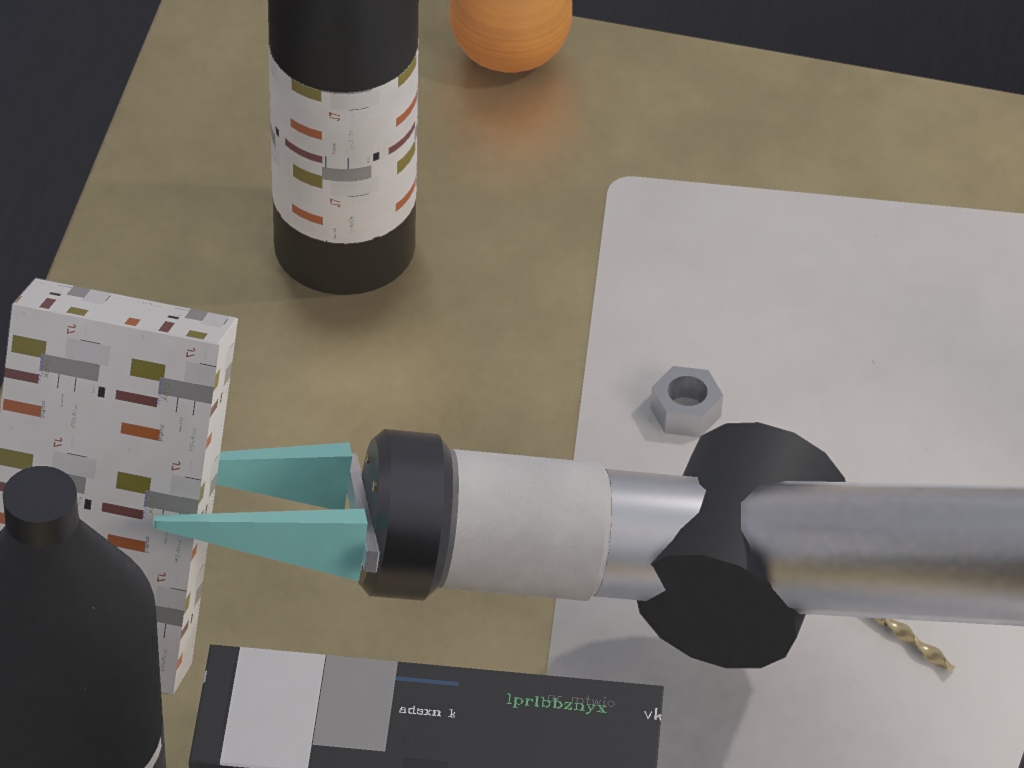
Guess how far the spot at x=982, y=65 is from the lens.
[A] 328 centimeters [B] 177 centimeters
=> A
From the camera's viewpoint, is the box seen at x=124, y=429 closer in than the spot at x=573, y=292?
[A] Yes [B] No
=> A
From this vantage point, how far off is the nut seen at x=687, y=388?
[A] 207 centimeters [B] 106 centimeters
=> A
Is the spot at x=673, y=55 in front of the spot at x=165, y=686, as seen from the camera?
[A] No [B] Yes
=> A
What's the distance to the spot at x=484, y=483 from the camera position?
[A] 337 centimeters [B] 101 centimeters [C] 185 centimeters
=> C
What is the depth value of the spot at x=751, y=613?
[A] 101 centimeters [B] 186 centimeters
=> B
